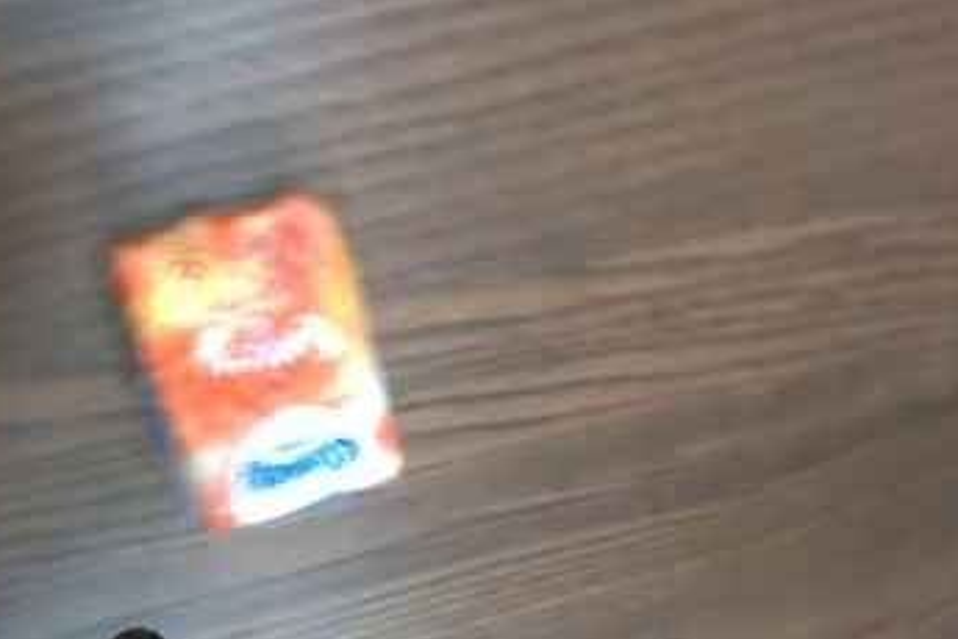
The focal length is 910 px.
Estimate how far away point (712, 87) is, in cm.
26.5
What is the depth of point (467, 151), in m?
0.24
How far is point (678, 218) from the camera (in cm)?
27.2
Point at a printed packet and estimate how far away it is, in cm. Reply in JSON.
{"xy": [237, 287], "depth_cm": 20.3}
